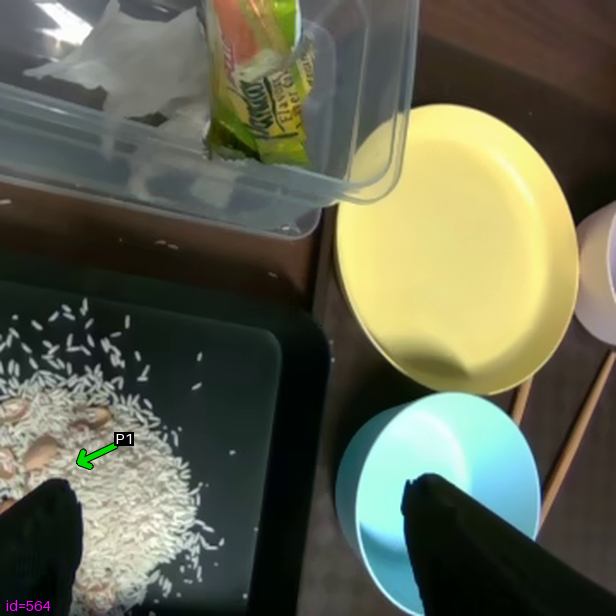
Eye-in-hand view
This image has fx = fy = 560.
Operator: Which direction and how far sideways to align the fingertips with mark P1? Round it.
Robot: left: 8 centimeters
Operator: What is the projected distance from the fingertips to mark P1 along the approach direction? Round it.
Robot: about 14 centimeters
